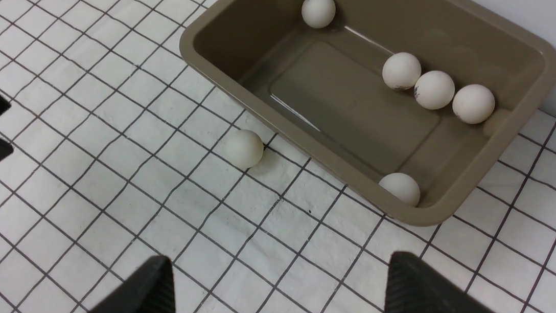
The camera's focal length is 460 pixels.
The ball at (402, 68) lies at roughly forty-nine centimetres from the camera.
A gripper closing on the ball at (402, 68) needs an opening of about four centimetres.
